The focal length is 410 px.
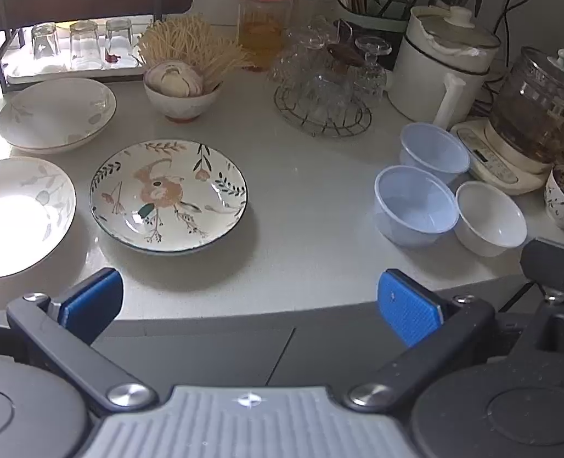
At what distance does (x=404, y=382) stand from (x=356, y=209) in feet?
1.57

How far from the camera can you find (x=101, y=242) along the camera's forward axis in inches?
16.90

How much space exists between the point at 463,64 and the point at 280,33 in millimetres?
337

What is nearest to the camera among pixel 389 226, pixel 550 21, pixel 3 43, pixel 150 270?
pixel 150 270

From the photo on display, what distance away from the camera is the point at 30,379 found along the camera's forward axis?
0.191 ft

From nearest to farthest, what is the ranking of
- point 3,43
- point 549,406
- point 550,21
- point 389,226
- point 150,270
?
point 549,406
point 150,270
point 389,226
point 3,43
point 550,21

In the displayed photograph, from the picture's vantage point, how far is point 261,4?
0.64 metres

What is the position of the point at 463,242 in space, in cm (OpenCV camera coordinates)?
(24.4, 2.3, 51.5)

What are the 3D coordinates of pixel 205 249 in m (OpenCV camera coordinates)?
(-0.084, 0.024, 0.452)

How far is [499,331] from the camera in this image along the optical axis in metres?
0.10

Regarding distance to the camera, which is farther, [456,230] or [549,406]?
[456,230]

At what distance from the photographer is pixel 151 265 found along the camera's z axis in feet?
1.39

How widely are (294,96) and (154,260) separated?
34.8 centimetres

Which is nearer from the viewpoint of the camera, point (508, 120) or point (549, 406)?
point (549, 406)

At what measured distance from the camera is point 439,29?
0.60m

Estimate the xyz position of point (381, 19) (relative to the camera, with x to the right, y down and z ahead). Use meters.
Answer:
(0.192, -0.382, 0.678)

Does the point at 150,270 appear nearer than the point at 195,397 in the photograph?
No

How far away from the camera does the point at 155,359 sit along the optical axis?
44.7 cm

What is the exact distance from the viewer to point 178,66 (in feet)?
1.68

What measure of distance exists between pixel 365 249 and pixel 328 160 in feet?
0.53

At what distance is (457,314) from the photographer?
9.4 cm

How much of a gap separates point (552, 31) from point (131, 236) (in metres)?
1.18

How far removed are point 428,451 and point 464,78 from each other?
0.69 m
